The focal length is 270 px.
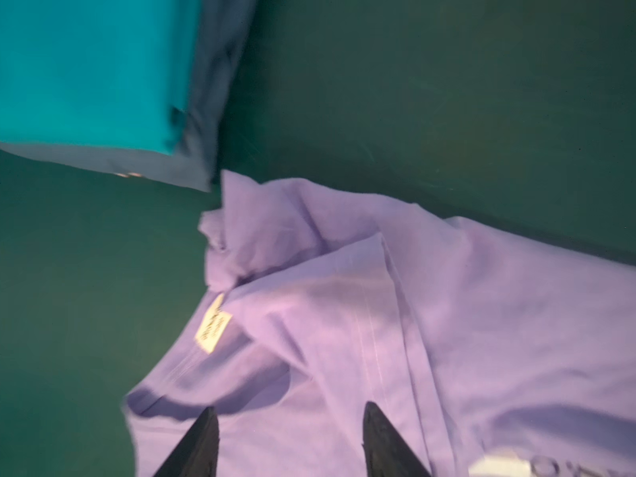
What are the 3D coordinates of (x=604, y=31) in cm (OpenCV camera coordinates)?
(14.6, -9.9, 15.5)

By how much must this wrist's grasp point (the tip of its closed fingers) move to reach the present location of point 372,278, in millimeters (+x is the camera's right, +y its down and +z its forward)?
(39, -33, 52)

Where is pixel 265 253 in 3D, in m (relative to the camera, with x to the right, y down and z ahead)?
(-0.033, 0.009, 0.162)

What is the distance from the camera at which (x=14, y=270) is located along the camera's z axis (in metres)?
0.200

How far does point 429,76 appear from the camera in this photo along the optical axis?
16.4 centimetres

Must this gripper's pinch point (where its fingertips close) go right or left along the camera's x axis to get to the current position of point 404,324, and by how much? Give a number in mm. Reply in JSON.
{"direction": "right", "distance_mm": 58}

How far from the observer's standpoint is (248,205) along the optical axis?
15.5cm

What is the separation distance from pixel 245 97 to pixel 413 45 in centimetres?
10.6

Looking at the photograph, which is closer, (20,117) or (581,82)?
(20,117)

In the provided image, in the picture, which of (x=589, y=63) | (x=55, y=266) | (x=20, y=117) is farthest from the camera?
(x=55, y=266)

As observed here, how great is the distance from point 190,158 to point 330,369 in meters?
0.136

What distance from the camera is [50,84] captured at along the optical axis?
0.107m

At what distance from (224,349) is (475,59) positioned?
0.736 feet

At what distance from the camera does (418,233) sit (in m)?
0.154

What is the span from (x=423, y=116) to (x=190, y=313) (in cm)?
19.3

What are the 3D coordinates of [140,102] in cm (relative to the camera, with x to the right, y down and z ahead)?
(-7.6, -5.5, 10.9)

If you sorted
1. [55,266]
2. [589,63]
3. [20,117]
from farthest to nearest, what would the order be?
[55,266], [589,63], [20,117]

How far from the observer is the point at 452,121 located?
16.3cm

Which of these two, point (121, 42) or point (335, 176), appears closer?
point (121, 42)

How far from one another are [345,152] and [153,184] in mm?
138

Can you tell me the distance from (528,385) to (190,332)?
0.208 m

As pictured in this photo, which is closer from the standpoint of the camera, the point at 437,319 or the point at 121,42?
the point at 121,42

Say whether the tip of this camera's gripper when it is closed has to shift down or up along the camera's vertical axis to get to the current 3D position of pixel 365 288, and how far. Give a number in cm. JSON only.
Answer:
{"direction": "up", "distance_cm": 2.7}

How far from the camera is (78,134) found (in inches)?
4.35

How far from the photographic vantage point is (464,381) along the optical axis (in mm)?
160

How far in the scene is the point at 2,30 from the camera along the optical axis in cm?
10.5

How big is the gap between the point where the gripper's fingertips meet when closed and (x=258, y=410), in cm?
10.4
